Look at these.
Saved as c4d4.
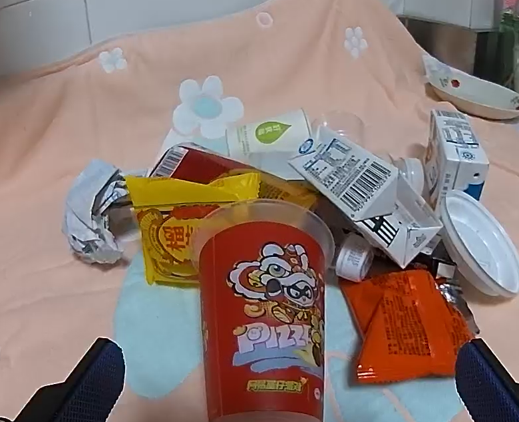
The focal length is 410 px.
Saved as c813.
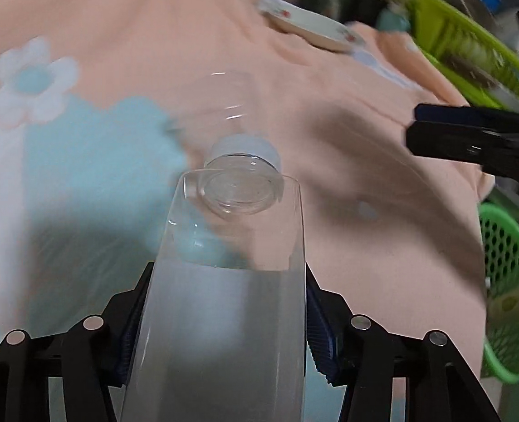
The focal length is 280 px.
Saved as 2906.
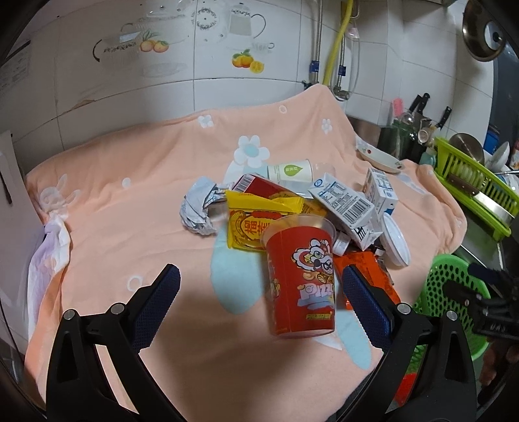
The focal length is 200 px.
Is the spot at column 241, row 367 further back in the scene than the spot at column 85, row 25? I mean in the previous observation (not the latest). Nope
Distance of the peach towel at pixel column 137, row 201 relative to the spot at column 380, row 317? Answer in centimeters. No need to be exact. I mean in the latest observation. 42 centimeters
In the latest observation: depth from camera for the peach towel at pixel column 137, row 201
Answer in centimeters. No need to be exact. 35 centimeters
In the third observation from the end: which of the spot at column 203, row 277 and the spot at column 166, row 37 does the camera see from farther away The spot at column 166, row 37
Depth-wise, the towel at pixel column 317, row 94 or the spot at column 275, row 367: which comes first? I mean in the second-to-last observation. The spot at column 275, row 367
